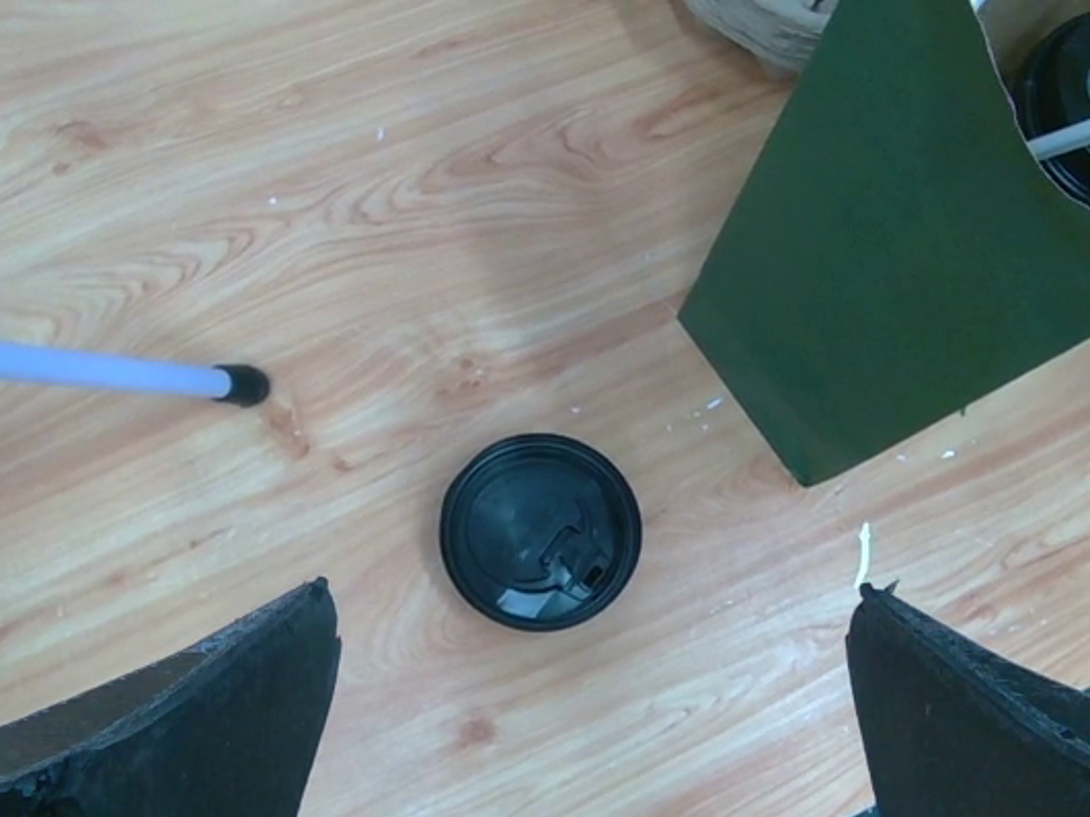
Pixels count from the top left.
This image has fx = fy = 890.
The black lid at pixel (538, 514) less wide than 7 cm?

No.

Can you tell how far the black lid at pixel (538, 514) is from the camera? Measure in centimetres. Leave out the unit.

41.6

